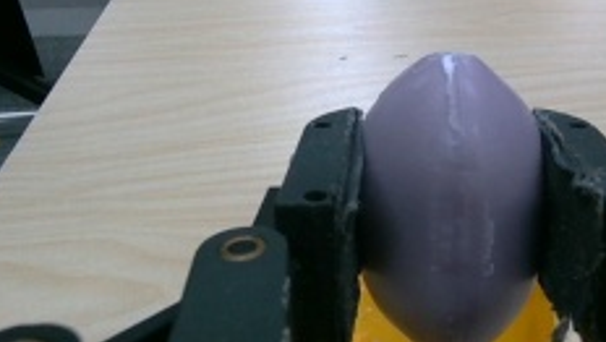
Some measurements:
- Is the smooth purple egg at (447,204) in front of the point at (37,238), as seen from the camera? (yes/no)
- Yes
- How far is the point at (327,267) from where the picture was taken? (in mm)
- The camera is 77 millimeters from the point at (327,267).
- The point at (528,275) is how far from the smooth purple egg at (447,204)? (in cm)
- About 2.1 centimeters.
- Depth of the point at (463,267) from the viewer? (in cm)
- Depth: 7.9 centimeters.
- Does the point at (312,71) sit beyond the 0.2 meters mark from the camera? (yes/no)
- Yes
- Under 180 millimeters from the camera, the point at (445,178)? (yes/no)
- Yes
